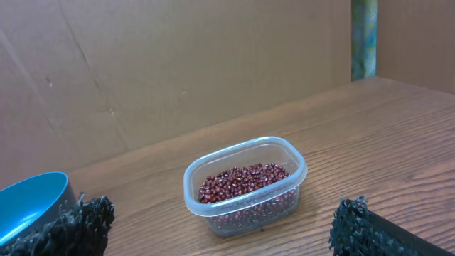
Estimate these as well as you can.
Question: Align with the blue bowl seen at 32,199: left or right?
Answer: Easy: left.

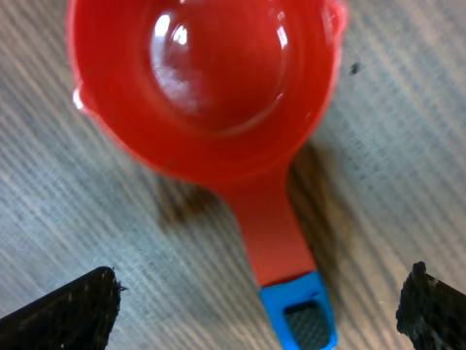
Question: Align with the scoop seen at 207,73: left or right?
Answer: Easy: left.

